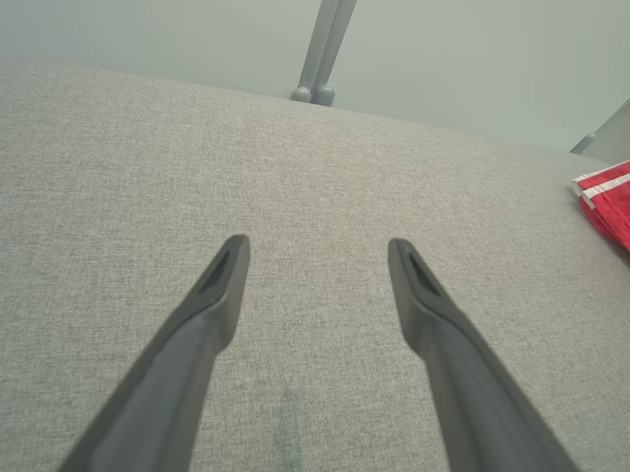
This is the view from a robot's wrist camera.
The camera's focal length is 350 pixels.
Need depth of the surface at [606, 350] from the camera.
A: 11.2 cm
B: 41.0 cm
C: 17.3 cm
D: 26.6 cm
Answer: D
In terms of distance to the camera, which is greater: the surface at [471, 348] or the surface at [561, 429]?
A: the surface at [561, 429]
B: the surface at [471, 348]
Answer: A
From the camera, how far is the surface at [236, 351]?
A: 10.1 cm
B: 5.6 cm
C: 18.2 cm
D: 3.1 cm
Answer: C
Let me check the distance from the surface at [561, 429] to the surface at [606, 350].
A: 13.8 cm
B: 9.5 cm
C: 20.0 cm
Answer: B
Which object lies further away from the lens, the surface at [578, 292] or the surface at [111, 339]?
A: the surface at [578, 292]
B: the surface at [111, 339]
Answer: A
